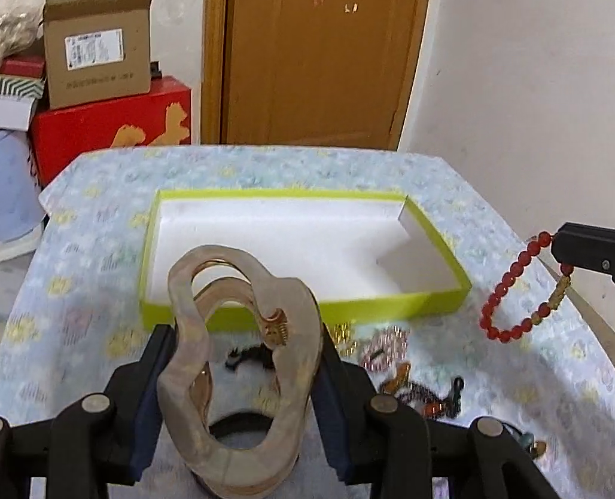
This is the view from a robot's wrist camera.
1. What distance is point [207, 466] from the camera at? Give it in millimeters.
~73 millimeters
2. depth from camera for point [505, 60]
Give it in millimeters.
~1077 millimeters
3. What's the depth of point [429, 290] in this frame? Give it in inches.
~13.4 inches
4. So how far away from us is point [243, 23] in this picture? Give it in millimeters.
~862 millimeters
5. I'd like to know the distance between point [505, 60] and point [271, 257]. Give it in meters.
~1.276 meters
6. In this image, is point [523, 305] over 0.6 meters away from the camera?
No
